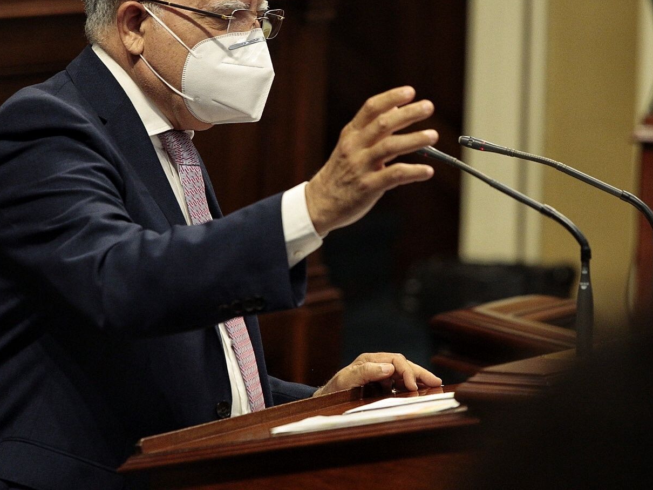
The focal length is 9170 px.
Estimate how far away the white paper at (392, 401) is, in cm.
943.0
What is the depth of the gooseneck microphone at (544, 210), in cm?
947.0
